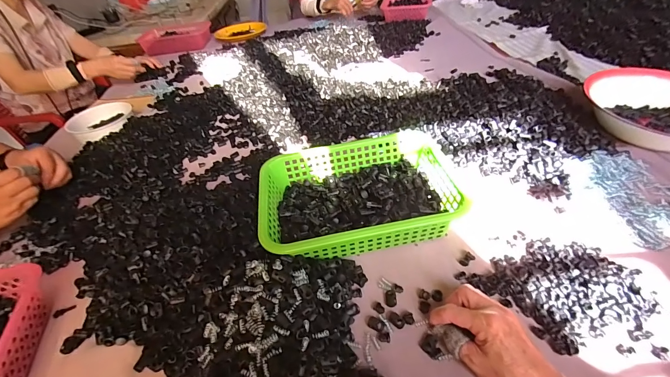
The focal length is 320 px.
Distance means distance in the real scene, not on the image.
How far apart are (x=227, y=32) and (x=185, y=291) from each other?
1589 mm

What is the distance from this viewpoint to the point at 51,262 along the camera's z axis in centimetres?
54.4

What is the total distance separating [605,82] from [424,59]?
57.0 centimetres

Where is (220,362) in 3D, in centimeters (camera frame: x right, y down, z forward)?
(-12.7, 19.3, 36.1)

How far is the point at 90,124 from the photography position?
929 millimetres

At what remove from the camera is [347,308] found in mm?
424

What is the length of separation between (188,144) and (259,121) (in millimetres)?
181

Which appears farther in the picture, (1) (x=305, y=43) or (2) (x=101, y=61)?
(1) (x=305, y=43)

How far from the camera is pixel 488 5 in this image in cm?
164.3

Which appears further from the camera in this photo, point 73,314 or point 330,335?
point 73,314

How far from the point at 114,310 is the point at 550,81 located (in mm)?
1069

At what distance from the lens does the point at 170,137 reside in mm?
800

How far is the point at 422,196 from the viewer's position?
524mm

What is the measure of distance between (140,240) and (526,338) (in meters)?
0.529

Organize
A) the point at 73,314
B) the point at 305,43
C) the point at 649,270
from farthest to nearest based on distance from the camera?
the point at 305,43 > the point at 73,314 > the point at 649,270

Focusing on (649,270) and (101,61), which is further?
(101,61)

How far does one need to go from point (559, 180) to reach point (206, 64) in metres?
1.311

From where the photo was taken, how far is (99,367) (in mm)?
398

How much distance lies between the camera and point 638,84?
0.707m

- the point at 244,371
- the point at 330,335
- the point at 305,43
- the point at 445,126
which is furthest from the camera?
the point at 305,43

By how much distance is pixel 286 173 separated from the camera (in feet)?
1.935

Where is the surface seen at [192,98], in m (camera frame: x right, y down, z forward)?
(-0.440, -0.277, 1.001)

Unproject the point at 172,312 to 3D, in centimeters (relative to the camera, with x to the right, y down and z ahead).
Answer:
(-21.0, 16.1, 42.0)
